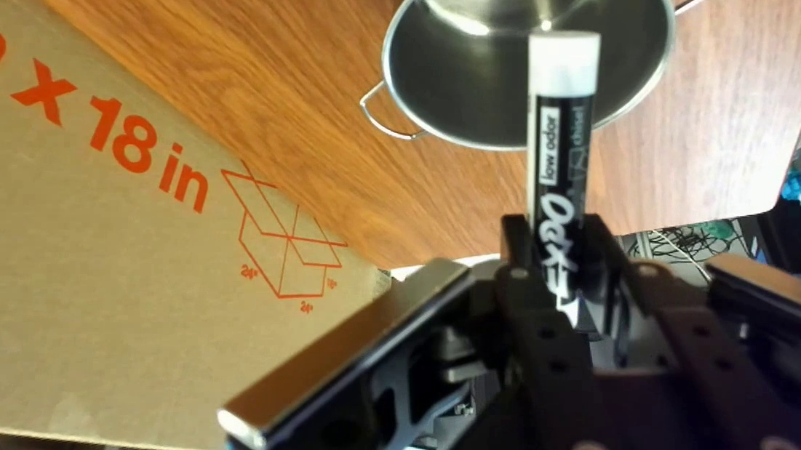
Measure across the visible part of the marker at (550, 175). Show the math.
Real span ≈ 1.6 cm
Opposite edges: (528, 174), (586, 178)
Span in the image = √((586 - 528)² + (178 - 174)²) = 58 px
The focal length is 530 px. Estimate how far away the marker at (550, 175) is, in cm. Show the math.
Depth = focal length · real span / span in the image = 530 · 1.6 / 58 = 14.6 cm
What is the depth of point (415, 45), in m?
0.206
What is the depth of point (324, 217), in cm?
41.7
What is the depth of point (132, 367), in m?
0.256
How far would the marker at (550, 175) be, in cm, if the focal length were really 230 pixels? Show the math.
Depth = focal length · real span / span in the image = 230 · 1.6 / 58 = 6.3 cm
